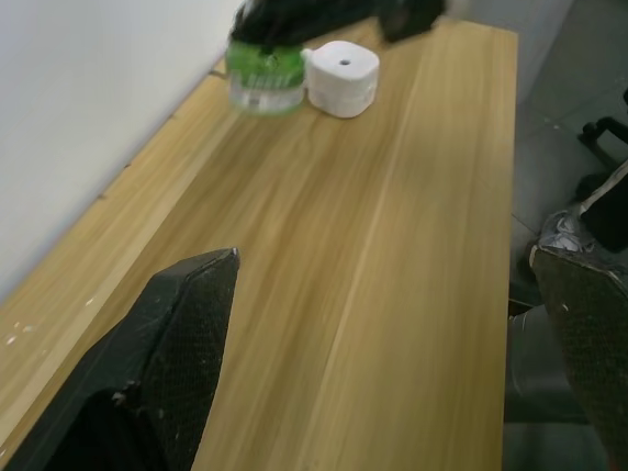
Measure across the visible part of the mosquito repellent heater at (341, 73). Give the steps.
Real size ~ 7.0 cm
Endpoints: (341, 41), (341, 118)
Size in pixels = 118 - 41 = 77 px
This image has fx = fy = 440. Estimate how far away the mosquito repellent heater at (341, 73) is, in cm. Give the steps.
Distance from the camera = focal length * real size / size in pixels = 440 * 7.0 / 77 = 40.0 cm
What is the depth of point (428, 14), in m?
0.202
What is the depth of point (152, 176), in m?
0.340
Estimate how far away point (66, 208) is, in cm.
29.9
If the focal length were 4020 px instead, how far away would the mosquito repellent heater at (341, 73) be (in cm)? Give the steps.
Distance from the camera = focal length * real size / size in pixels = 4020 * 7.0 / 77 = 365.5 cm
